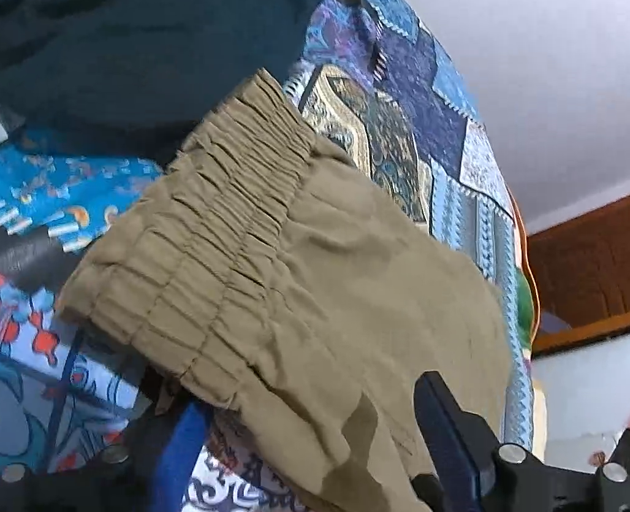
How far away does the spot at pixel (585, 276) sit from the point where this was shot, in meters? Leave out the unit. 1.773
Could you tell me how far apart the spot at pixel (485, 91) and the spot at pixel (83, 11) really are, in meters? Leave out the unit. 1.685
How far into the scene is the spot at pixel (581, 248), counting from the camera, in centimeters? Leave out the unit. 184.6
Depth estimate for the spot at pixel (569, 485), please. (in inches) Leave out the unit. 2.4
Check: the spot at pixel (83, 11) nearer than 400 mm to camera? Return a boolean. true
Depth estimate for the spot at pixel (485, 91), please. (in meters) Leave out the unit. 1.469
